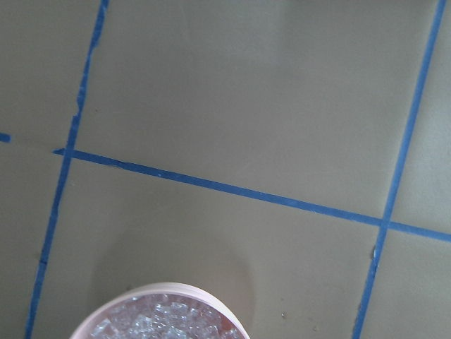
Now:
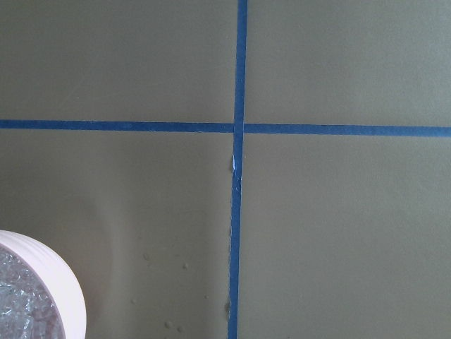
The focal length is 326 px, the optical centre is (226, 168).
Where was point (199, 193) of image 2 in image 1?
[340, 270]
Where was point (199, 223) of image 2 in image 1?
[335, 295]
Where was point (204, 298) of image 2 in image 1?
out of view
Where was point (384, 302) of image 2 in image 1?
out of view
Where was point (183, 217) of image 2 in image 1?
[322, 288]
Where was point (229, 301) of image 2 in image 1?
out of view
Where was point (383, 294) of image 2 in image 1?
out of view
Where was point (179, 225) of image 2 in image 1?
[317, 294]
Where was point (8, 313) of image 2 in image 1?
out of view
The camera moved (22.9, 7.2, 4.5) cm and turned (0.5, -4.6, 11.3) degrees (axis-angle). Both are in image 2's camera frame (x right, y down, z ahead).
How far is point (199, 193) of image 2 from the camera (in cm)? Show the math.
Same point in image 1: (340, 270)
Lens distortion: small
Corrected for the turn = (340, 270) rotated by (-0.5, 4.6, -11.3) degrees = (389, 249)
Disparity in x = 389 - 199 = 190 px
Pixels from centre = 389 - 226 = 163 px
Depth = (focal length · move right - pixels from centre · move ahead) / disparity = (326 · 22.9 - 163 · 4.5) / 190 = (7465.4 - 733.5) / 190 = 6731.9 / 190 = 35.4 cm
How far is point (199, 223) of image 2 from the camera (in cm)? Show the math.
Same point in image 1: (335, 295)
Lens distortion: small
Corrected for the turn = (335, 295) rotated by (-0.5, 4.6, -11.3) degrees = (390, 275)
Disparity in x = 390 - 199 = 191 px
Pixels from centre = 390 - 226 = 164 px
Depth = (focal length · move right - pixels from centre · move ahead) / disparity = (326 · 22.9 - 164 · 4.5) / 191 = (7465.4 - 738) / 191 = 6727.4 / 191 = 35.2 cm
